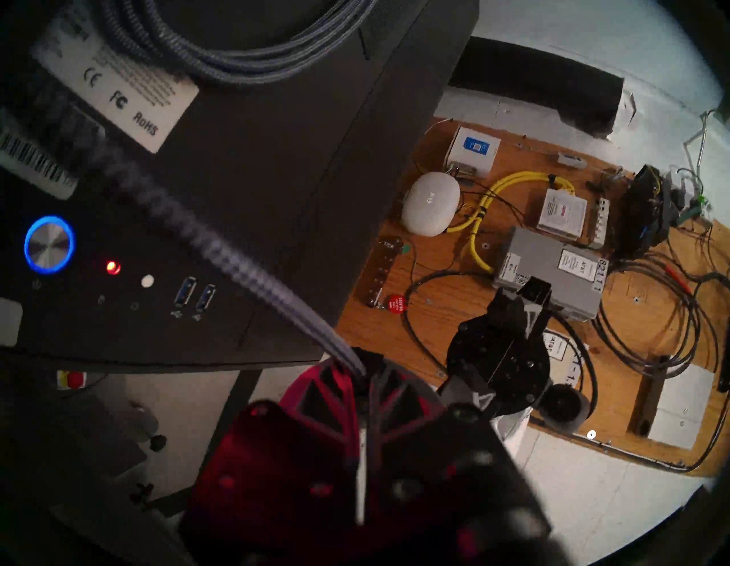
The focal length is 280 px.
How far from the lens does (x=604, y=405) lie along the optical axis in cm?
86.7

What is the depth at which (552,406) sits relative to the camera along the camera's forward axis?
18.9cm

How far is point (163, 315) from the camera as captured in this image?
11.4cm

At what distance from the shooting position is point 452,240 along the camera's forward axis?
1155mm

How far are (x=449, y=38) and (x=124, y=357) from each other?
1.477ft

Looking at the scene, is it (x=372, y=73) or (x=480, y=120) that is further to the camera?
(x=480, y=120)

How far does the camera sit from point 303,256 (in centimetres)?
20.4

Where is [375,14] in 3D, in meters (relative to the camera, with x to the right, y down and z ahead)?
(0.009, -0.183, 0.163)

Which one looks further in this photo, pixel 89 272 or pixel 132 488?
pixel 132 488

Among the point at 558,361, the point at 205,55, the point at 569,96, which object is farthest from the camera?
the point at 569,96

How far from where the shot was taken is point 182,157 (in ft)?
0.318

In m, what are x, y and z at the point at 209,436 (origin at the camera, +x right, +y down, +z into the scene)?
(-0.750, 0.764, 1.232)

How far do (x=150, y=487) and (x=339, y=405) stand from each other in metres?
0.754

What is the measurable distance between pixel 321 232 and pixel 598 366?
1.201 meters

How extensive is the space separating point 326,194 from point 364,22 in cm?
11.7

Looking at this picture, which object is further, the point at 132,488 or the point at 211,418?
the point at 211,418

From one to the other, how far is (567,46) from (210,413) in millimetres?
2504

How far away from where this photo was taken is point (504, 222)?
112.3cm

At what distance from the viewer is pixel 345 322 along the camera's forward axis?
1178 millimetres

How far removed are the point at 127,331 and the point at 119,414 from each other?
91.8 cm

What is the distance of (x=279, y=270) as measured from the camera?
183 millimetres

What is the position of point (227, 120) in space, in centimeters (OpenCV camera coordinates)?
(-5.7, -6.8, 10.8)

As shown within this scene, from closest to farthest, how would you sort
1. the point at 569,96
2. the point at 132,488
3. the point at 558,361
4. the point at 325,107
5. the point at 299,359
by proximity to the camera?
the point at 325,107 < the point at 299,359 < the point at 132,488 < the point at 558,361 < the point at 569,96
